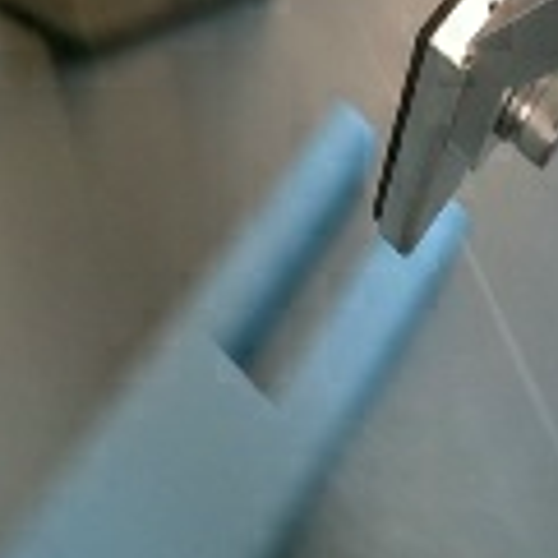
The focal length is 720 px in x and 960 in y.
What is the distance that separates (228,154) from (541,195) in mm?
107

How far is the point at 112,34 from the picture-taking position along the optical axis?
24.9 centimetres

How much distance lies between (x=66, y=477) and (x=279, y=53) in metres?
0.14

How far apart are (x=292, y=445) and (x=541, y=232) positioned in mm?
108

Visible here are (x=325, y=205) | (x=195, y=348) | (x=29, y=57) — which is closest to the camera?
(x=195, y=348)

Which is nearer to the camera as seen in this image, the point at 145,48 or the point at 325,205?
the point at 325,205

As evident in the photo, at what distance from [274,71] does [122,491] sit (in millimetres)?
126

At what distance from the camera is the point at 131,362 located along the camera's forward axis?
0.720 ft

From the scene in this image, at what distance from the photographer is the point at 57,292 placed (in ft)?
0.73

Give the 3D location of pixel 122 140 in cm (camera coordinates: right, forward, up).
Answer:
(-5.4, 24.3, 3.6)

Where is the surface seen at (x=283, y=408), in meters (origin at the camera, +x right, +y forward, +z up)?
(0.001, 0.201, -0.026)

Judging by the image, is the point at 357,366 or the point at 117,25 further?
the point at 117,25

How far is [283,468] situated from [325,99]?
10.6 cm

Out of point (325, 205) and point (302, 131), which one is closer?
point (325, 205)

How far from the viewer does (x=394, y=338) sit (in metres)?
0.21

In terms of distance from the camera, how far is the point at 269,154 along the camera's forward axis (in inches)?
9.75

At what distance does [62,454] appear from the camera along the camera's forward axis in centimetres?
20.9

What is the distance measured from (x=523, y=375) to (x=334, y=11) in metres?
0.12

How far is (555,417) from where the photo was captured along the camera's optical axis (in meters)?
0.23

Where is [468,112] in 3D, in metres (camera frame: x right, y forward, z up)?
(0.030, 0.115, 0.020)

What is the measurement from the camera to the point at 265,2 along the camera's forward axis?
0.880ft

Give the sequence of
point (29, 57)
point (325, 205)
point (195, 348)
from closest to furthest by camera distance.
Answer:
point (195, 348)
point (325, 205)
point (29, 57)

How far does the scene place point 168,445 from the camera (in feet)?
0.64
